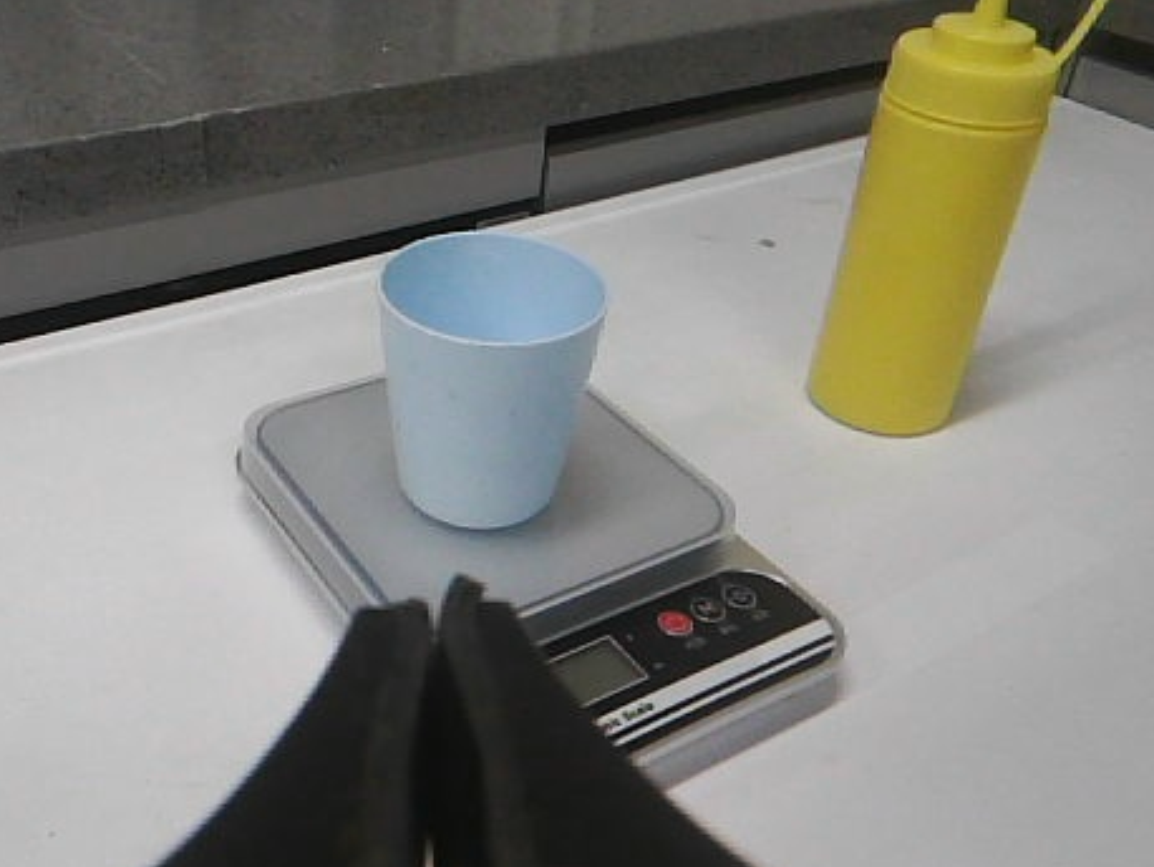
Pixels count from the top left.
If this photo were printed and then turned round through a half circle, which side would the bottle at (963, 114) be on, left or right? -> Left.
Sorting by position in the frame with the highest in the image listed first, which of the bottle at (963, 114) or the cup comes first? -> The bottle.
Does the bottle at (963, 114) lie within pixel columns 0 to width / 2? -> No.
